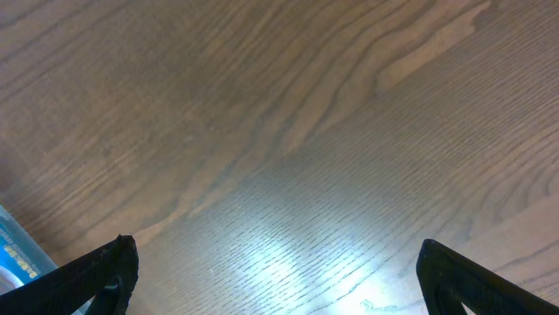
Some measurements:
> Find the distance between the point at (288, 183) and the camera.
a. 40 millimeters
b. 282 millimeters
c. 77 millimeters
d. 147 millimeters
b
> Find the distance between the point at (411, 25) and the camera.
a. 1194 millimeters
b. 549 millimeters
c. 252 millimeters
d. 2595 millimeters
c
> Along the viewing direction, how far away is the point at (17, 280)?
a. 382 millimeters
b. 270 millimeters
c. 190 millimeters
d. 134 millimeters
b
> Give the depth of the point at (107, 119) relative to the camera.
a. 158 millimeters
b. 92 millimeters
c. 53 millimeters
d. 273 millimeters
d
> Could you work out the distance between the point at (387, 158) and the point at (411, 25)?
a. 721 millimeters
b. 399 millimeters
c. 122 millimeters
d. 221 millimeters
c
> Say the depth of the point at (150, 283).
a. 93 millimeters
b. 556 millimeters
c. 169 millimeters
d. 307 millimeters
d
